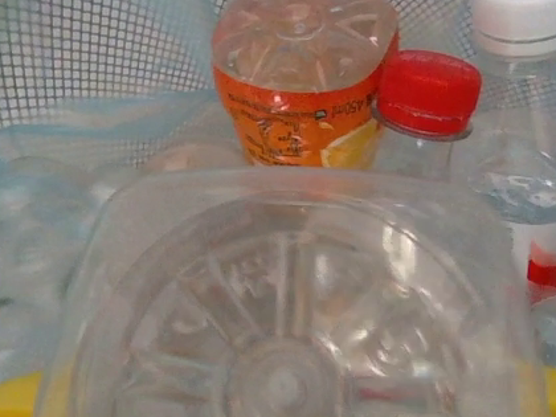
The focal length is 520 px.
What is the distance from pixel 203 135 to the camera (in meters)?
0.214

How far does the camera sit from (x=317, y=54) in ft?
0.538

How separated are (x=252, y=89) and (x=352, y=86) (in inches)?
1.26

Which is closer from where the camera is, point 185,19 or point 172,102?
point 185,19

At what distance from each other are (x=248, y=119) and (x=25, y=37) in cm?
7.2

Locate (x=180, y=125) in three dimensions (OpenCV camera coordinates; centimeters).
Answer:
(-3.9, -3.3, 20.7)

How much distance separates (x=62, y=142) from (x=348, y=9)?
10.3 cm

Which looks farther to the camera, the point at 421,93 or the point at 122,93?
the point at 122,93

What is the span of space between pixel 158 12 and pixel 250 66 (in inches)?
1.45

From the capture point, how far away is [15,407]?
0.073 m

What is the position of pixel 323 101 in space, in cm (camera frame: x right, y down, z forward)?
(1.4, -3.4, 16.2)

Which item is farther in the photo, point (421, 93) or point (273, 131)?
point (273, 131)

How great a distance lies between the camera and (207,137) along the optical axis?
8.46 inches

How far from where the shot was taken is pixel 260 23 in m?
0.172

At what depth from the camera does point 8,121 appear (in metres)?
0.152

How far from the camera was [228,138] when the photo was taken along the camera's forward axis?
21.8 cm

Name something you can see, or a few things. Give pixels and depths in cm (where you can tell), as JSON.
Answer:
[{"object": "clear bottle", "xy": [287, 351]}, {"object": "orange-labelled bottle", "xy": [301, 74], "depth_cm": 16.2}]

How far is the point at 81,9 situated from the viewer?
15.3 centimetres
